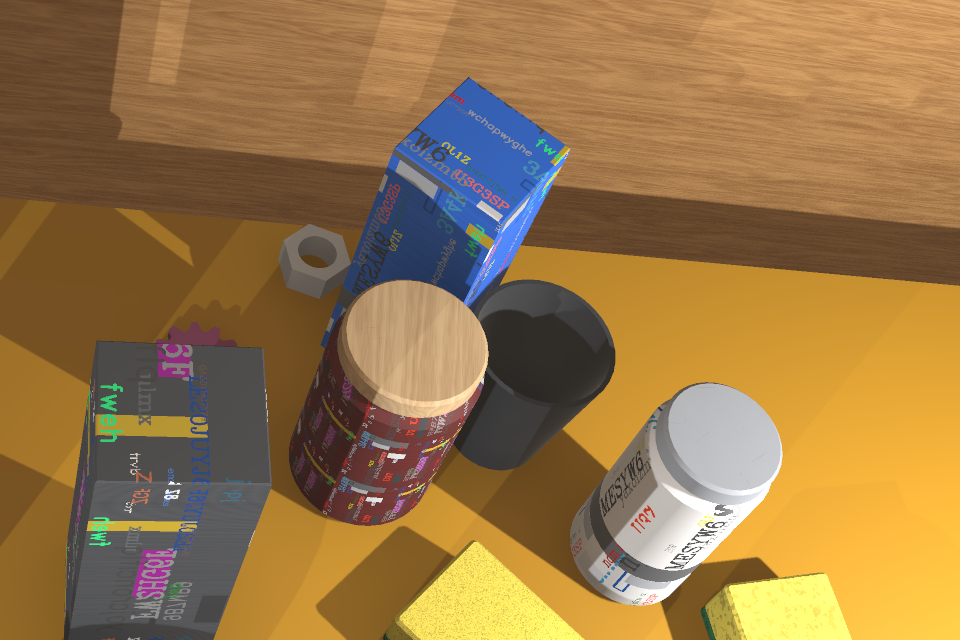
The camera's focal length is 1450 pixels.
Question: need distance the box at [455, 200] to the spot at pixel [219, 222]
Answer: Roughly 24 cm

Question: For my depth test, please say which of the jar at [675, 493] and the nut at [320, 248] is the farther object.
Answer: The nut

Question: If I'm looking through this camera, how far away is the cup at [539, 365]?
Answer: Roughly 89 cm

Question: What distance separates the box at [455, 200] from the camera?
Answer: Roughly 75 cm

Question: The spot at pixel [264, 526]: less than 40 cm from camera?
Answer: No

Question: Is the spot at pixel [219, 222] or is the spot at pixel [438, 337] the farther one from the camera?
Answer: The spot at pixel [219, 222]

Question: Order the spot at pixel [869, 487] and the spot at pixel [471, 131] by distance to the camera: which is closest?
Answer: The spot at pixel [471, 131]

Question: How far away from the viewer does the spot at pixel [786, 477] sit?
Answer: Roughly 95 cm

